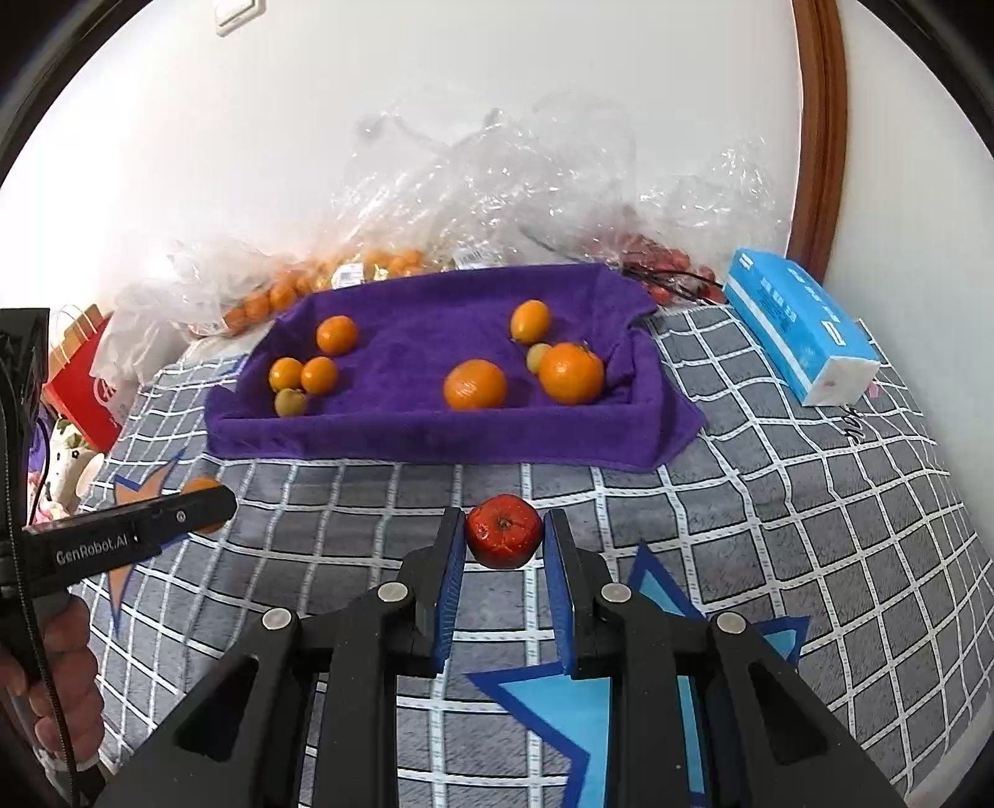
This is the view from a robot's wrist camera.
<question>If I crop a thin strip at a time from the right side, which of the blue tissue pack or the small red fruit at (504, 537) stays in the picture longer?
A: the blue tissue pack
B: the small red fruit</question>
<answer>B</answer>
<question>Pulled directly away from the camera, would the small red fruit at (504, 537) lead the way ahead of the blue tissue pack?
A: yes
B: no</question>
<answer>B</answer>
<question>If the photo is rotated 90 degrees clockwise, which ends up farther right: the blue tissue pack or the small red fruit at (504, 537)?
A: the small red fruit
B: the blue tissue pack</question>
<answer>B</answer>
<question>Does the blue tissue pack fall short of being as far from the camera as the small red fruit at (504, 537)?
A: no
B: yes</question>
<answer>A</answer>
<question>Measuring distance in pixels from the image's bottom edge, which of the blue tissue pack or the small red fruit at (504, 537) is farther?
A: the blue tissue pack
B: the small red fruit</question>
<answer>A</answer>
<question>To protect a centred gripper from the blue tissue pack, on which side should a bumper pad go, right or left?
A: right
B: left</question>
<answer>A</answer>
